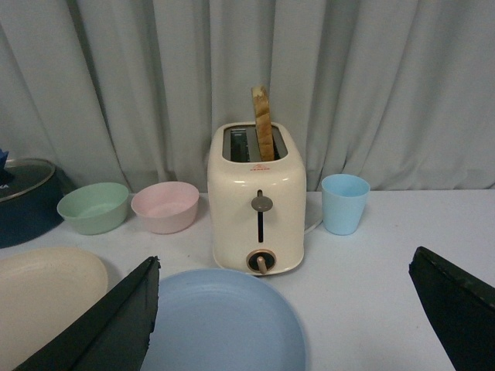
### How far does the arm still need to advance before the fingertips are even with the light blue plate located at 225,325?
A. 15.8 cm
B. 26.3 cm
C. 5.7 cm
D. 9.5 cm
A. 15.8 cm

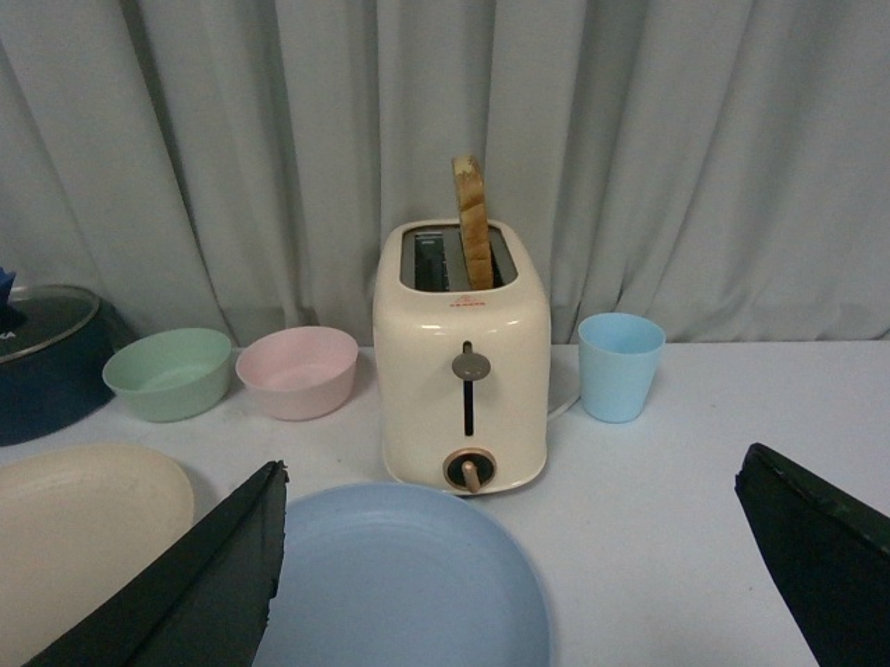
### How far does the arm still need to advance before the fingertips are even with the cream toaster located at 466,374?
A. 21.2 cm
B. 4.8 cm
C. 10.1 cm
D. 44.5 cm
A. 21.2 cm

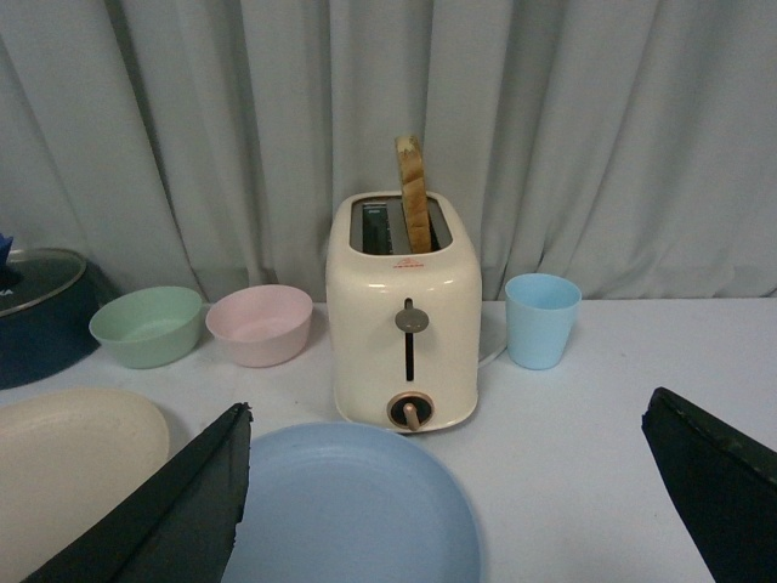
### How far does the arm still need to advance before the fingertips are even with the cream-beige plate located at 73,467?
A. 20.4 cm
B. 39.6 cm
A. 20.4 cm

